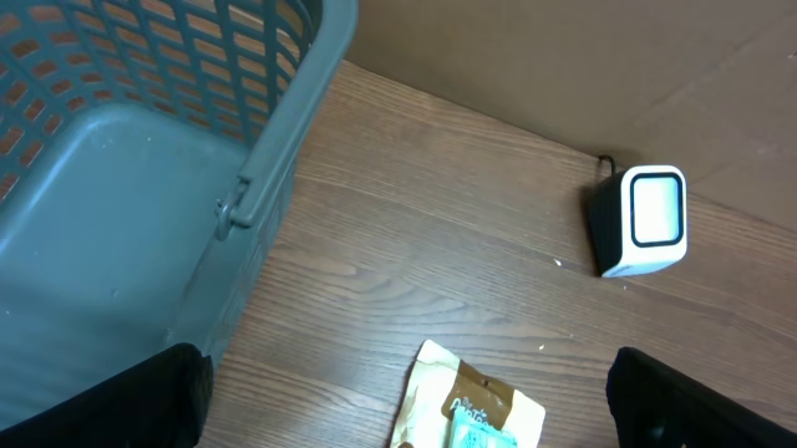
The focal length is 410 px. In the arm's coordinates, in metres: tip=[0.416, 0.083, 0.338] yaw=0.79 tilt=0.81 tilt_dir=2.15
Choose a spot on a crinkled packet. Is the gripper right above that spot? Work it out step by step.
Crinkled packet: pixel (446, 386)
Spot straight below the gripper: (326, 363)
Offset right in the picture ~ 0.122 m
Offset up in the picture ~ -0.022 m
Picture right, in the arm's axes = (cos(yaw), sin(yaw)) = (cos(0.79), sin(0.79)) = (0.704, 0.710)
Picture up, in the arm's axes = (-sin(yaw), cos(yaw)) = (-0.710, 0.704)
Move = offset right * picture right + offset up * picture up = 0.122 * (0.704, 0.710) + (-0.022) * (-0.710, 0.704) = (0.102, 0.071) m
New position = tip + move = (0.416, 0.083) + (0.102, 0.071) = (0.518, 0.154) m
Length of the move = sqrt(0.102**2 + 0.071**2) = 0.124 m
Lined up (within 0.02 m)? 0.124 >= 0.02, so no
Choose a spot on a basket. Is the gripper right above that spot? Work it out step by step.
Basket: pixel (162, 92)
Spot straight below the gripper: (326, 363)
Offset right in the picture ~ -0.176 m
Offset up in the picture ~ 0.246 m
Picture right, in the arm's axes = (cos(yaw), sin(yaw)) = (cos(0.79), sin(0.79)) = (0.704, 0.710)
Picture up, in the arm's axes = (-sin(yaw), cos(yaw)) = (-0.710, 0.704)
Move = offset right * picture right + offset up * picture up = -0.176 * (0.704, 0.710) + 0.246 * (-0.710, 0.704) = (-0.299, 0.048) m
New position = tip + move = (0.416, 0.083) + (-0.299, 0.048) = (0.117, 0.131) m
Length of the move = sqrt((-0.299)**2 + 0.048**2) = 0.303 m
Lined up (within 0.02 m)? 0.303 >= 0.02, so no
